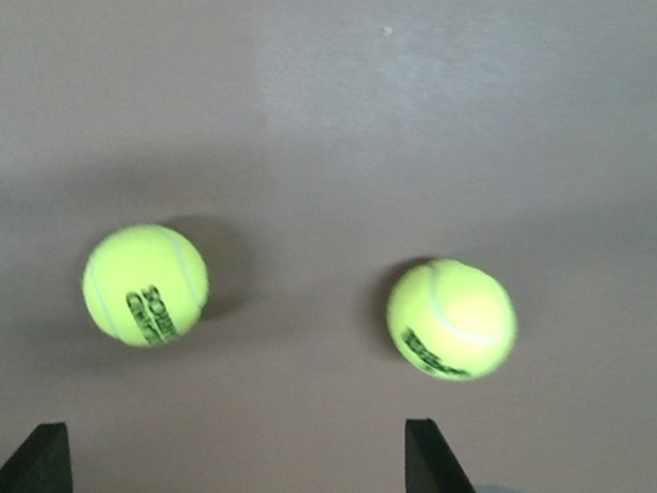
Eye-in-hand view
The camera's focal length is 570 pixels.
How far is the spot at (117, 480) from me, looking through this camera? roughly 37.2 cm
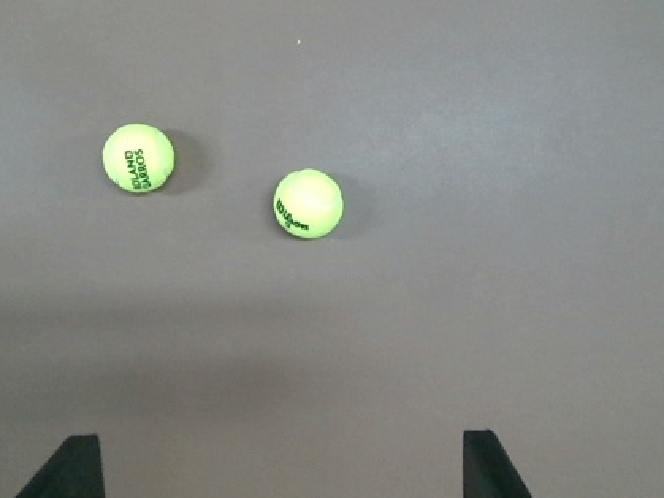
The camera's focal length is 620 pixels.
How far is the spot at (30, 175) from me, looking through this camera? roughly 63.8 cm
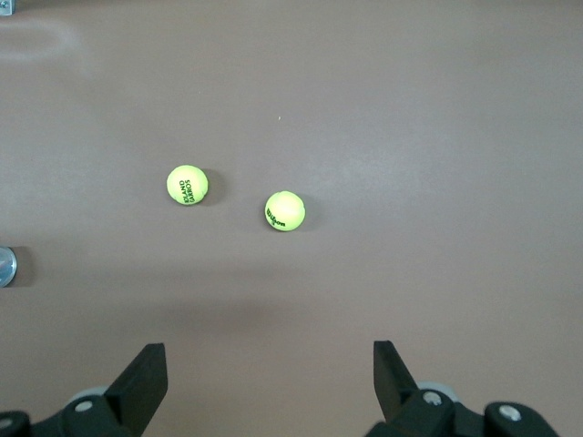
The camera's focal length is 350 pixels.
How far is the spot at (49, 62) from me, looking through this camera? roughly 64.4 cm
